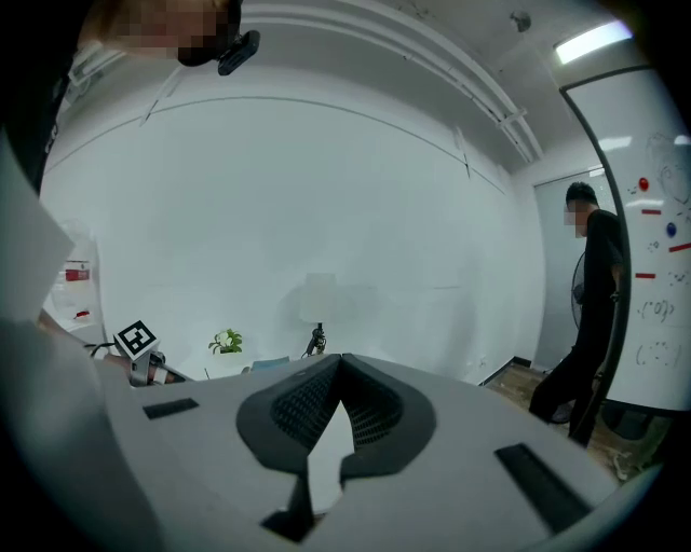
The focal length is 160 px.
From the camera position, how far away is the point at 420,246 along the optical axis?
36.49 inches

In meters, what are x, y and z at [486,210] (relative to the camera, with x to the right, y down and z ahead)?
(1.356, -0.608, 1.221)

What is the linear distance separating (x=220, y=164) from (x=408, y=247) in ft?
3.583

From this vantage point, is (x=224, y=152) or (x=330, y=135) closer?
(x=224, y=152)

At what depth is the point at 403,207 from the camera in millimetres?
895

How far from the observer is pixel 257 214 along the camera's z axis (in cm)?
65.7

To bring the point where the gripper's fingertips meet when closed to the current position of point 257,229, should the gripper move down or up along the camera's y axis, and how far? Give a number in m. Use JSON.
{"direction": "up", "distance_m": 0.252}

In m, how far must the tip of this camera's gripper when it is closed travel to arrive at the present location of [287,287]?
0.638

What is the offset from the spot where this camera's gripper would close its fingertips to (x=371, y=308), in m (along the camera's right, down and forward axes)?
(0.143, 0.126, 0.708)

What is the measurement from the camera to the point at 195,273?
56.8 cm

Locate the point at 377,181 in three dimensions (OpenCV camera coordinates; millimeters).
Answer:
(182, -526, 847)

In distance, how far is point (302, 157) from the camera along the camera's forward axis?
0.719 m

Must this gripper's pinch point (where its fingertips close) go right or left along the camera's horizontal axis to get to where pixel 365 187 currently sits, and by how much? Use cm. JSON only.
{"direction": "right", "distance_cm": 11.6}

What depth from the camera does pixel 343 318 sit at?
76.7cm

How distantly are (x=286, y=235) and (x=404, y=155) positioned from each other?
0.935m

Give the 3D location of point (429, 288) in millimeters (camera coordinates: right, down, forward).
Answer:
(517, 90, 940)

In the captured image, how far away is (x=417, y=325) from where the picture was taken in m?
0.903

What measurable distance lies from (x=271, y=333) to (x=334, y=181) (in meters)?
0.795

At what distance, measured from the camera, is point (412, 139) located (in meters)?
0.958

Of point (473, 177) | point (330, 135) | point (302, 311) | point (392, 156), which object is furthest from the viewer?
point (473, 177)

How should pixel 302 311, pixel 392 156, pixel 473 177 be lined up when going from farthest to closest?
1. pixel 473 177
2. pixel 392 156
3. pixel 302 311

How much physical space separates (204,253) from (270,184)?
0.435 meters

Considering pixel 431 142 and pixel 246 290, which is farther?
pixel 431 142

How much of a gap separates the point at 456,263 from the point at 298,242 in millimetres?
1051

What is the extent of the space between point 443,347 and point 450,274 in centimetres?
51.3

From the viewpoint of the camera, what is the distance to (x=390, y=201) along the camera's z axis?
2.851ft

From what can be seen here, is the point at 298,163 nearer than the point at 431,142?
Yes
